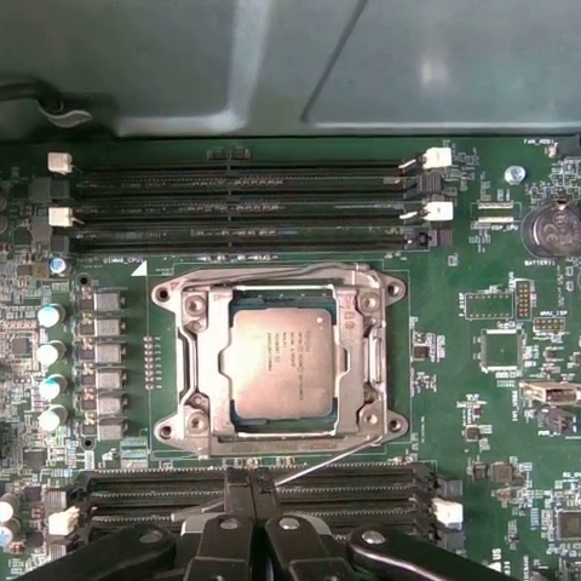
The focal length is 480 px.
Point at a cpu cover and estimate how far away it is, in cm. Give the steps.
Pixel: (364, 364)
Edge pixels: (176, 363), (386, 361)
Apparent size = √((386 - 176)² + (363 - 361)²) = 210 px
Actual size ≈ 8.3 cm
Distance from the camera = focal length · actual size / apparent size = 480 · 8.3 / 210 = 19.0 cm
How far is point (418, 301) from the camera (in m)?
0.196
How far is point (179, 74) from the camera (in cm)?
15.0
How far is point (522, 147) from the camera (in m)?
0.197
